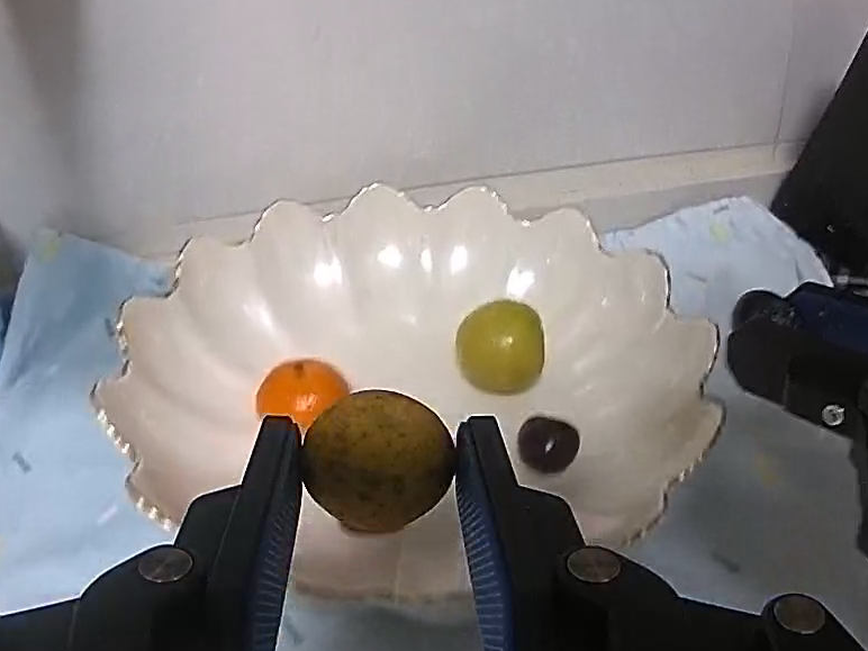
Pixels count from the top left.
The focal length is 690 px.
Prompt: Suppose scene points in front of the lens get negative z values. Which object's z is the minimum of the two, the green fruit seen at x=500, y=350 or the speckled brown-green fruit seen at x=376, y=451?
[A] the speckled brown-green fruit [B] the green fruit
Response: [B] the green fruit

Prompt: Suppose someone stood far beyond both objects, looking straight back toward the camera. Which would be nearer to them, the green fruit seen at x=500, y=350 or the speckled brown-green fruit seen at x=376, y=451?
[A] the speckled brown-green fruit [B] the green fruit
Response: [B] the green fruit

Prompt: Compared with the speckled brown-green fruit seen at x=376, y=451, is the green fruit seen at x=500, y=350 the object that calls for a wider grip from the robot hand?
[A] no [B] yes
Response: [B] yes

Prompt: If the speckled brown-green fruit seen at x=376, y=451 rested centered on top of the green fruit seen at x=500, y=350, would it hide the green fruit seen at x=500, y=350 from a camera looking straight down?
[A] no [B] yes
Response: [A] no

